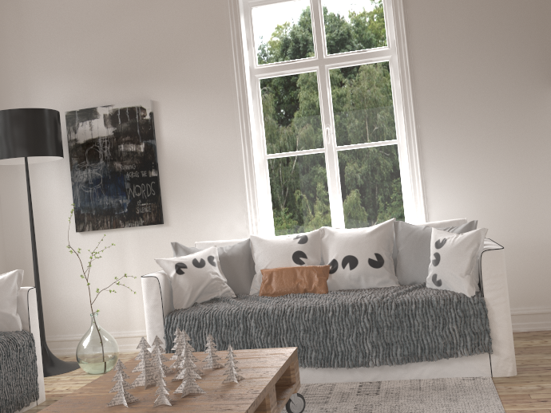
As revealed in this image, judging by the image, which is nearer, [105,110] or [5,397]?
[5,397]

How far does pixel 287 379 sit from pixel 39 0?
367cm

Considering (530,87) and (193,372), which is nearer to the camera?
(193,372)

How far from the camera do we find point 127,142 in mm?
5120

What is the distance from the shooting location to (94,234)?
5224 mm

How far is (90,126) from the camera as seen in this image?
5177mm

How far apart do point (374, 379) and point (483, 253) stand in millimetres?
849

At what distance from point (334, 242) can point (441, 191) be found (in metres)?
0.96

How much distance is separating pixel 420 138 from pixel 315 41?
1.05 metres

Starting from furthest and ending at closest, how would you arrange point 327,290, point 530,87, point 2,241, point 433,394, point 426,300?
1. point 2,241
2. point 530,87
3. point 327,290
4. point 426,300
5. point 433,394

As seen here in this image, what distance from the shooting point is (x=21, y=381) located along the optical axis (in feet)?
12.0

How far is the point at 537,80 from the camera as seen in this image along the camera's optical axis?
460 centimetres

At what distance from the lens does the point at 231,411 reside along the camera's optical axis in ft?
7.50

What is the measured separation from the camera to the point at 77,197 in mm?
5205

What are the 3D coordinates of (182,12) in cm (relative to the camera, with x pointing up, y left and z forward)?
(140, 67, 506)

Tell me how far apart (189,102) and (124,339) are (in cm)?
180

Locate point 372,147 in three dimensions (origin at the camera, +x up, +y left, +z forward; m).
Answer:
(0.42, -0.68, 5.02)

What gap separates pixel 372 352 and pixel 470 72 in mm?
2082

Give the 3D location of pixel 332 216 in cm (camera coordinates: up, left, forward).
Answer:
(-7, -41, 507)

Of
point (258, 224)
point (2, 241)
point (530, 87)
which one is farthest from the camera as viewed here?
point (2, 241)

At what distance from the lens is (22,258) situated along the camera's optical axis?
5.34 metres

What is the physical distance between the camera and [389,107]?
16.4 ft
